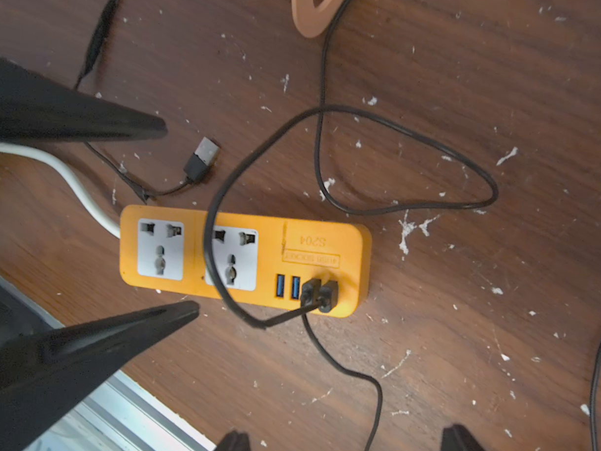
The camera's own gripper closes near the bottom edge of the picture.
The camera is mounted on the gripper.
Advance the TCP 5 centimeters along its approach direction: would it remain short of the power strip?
yes
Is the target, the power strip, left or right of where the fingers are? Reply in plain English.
To grasp the power strip, the jaws have to slide left.
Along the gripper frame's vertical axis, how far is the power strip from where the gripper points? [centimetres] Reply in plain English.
In the wrist camera image, the vertical offset of the power strip from the gripper's pointing line is 0.5 centimeters up.
